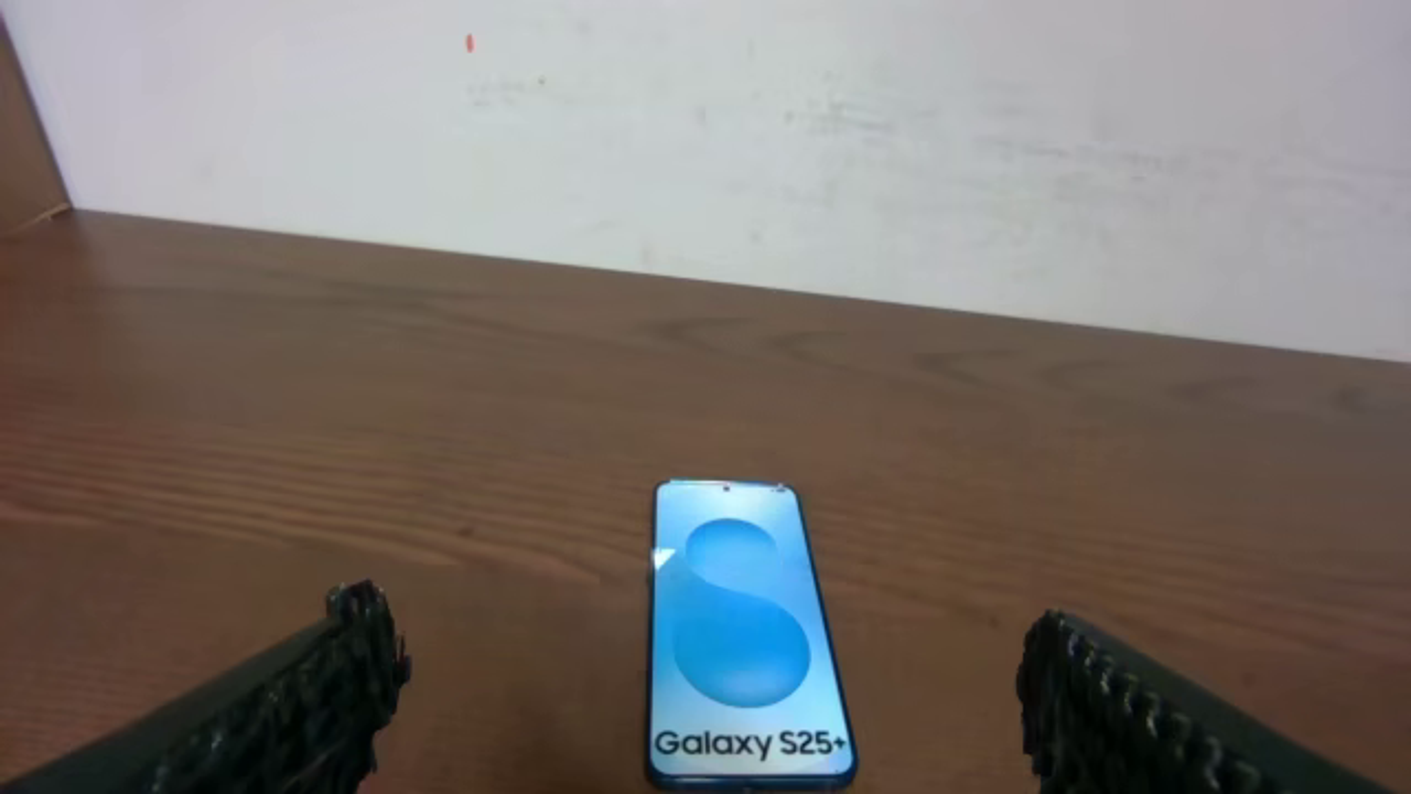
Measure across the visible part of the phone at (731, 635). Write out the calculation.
True size ≈ 7.3 cm
Edges: (651, 635), (827, 635)
Size in the image = 827 - 651 = 176 px
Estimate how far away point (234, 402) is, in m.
0.402
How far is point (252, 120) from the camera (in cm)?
56.6
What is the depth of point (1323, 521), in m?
0.411
